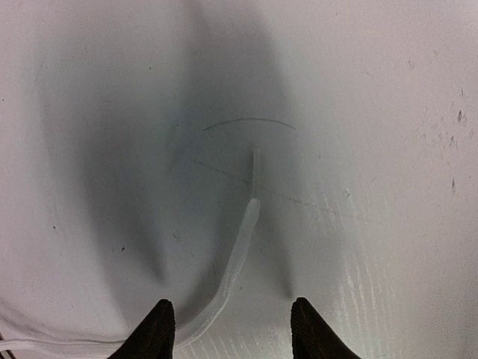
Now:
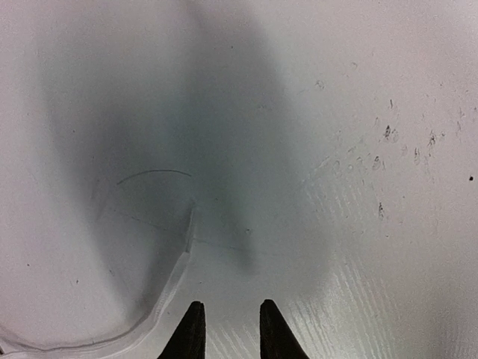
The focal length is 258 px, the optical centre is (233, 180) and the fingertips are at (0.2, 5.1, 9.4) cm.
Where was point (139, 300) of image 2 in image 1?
[206, 271]
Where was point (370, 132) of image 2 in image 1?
[447, 114]
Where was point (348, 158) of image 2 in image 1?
[432, 134]
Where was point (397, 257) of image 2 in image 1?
[461, 234]
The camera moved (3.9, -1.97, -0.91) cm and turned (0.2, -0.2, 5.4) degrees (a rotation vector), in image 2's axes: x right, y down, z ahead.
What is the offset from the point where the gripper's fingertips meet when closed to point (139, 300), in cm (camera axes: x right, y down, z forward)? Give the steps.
Match in image 1: (206, 271)
Lens distortion: too large to triangulate
Depth ≈ 11.2 cm
Right of the camera ≈ -4.7 cm
Down from the camera ≈ 5.9 cm
Offset = (right, down, depth) - fingertips = (-4.7, 5.9, 11.2) - (0.2, 5.1, 9.4) = (-4.9, 0.8, 1.8) cm
Would the fingertips close on that exact spot? maybe
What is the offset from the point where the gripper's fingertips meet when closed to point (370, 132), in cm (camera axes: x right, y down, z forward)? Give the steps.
Match in image 1: (447, 114)
Lens distortion: too large to triangulate
Depth ≈ 9.7 cm
Right of the camera ≈ 5.8 cm
Down from the camera ≈ -2.0 cm
Offset = (right, down, depth) - fingertips = (5.8, -2.0, 9.7) - (0.2, 5.1, 9.4) = (5.6, -7.1, 0.3) cm
Would the fingertips close on that exact spot? no
